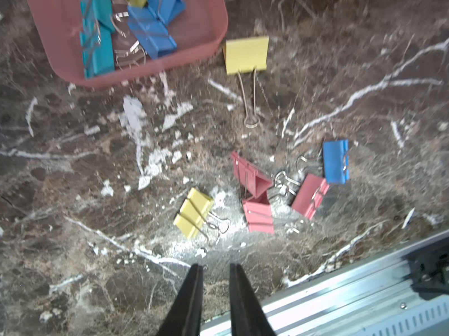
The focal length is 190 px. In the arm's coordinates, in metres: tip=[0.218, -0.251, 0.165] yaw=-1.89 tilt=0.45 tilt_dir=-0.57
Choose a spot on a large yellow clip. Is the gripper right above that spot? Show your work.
Large yellow clip: at (247, 55)
Spot straight below the gripper: (203, 206)
Error right in the picture: about 0.053 m
Error up in the picture: about 0.170 m
Picture right, in the arm's axes = (cos(yaw), sin(yaw)) = (cos(-1.89), sin(-1.89)) = (-0.314, -0.949)
Picture up, in the arm's axes = (-sin(yaw), cos(yaw)) = (0.949, -0.314)
Move = error right * picture right + error up * picture up = 0.053 * (-0.314, -0.949) + 0.170 * (0.949, -0.314) = (0.145, -0.104) m
Target = tip + move = (0.218, -0.251) + (0.145, -0.104) = (0.363, -0.355) m
Distance to move = sqrt(0.145^2 + (-0.104)^2) = 0.178 m
Lined up (within 0.02 m)? 0.178 >= 0.02, so no
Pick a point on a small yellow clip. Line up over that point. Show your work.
Small yellow clip: at (193, 212)
Spot straight below the gripper: (203, 206)
Error right in the picture: about -0.011 m
Error up in the picture: about -0.008 m
Picture right, in the arm's axes = (cos(yaw), sin(yaw)) = (cos(-1.89), sin(-1.89)) = (-0.314, -0.949)
Picture up, in the arm's axes = (-sin(yaw), cos(yaw)) = (0.949, -0.314)
Move = error right * picture right + error up * picture up = -0.011 * (-0.314, -0.949) + (-0.008) * (0.949, -0.314) = (-0.004, 0.013) m
Target = tip + move = (0.218, -0.251) + (-0.004, 0.013) = (0.214, -0.238) m
Distance to move = sqrt((-0.004)^2 + 0.013^2) = 0.014 m
Lined up before moving (within 0.02 m)? 0.014 < 0.02, so yes
